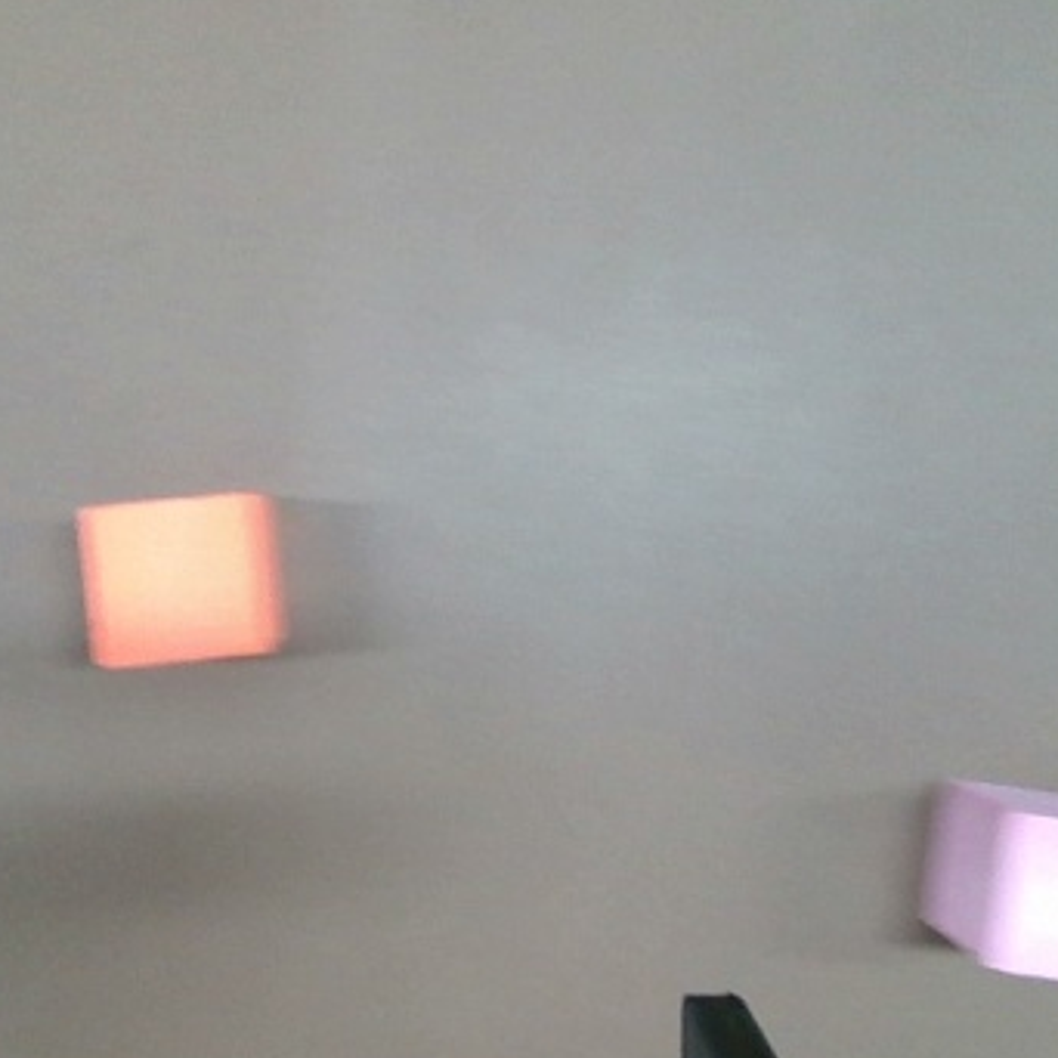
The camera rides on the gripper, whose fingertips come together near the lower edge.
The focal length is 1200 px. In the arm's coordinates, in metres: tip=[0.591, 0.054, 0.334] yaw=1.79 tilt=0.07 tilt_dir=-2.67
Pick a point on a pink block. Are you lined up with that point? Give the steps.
Pink block: at (1047, 883)
Spot straight below the gripper: (395, 685)
Error right in the image: about 0.245 m
Error up in the image: about -0.071 m
Image right, in the arm's axes = (cos(yaw), sin(yaw)) = (cos(1.79), sin(1.79)) = (-0.217, 0.976)
Image up, in the arm's axes = (-sin(yaw), cos(yaw)) = (-0.976, -0.217)
Move = error right * image right + error up * image up = 0.245 * (-0.217, 0.976) + (-0.071) * (-0.976, -0.217) = (0.016, 0.255) m
Goal = tip + move = (0.591, 0.054) + (0.016, 0.255) = (0.607, 0.309) m
Distance to move = sqrt(0.016^2 + 0.255^2) = 0.256 m
Lined up (within 0.02 m)? 0.256 >= 0.02, so no
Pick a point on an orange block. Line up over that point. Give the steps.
Orange block: at (180, 573)
Spot straight below the gripper: (395, 685)
Error right in the image: about -0.076 m
Error up in the image: about 0.050 m
Image right, in the arm's axes = (cos(yaw), sin(yaw)) = (cos(1.79), sin(1.79)) = (-0.217, 0.976)
Image up, in the arm's axes = (-sin(yaw), cos(yaw)) = (-0.976, -0.217)
Move = error right * image right + error up * image up = -0.076 * (-0.217, 0.976) + 0.050 * (-0.976, -0.217) = (-0.032, -0.085) m
Goal = tip + move = (0.591, 0.054) + (-0.032, -0.085) = (0.559, -0.031) m
Distance to move = sqrt((-0.032)^2 + (-0.085)^2) = 0.091 m
Lined up before moving (within 0.02 m)? 0.091 >= 0.02, so no
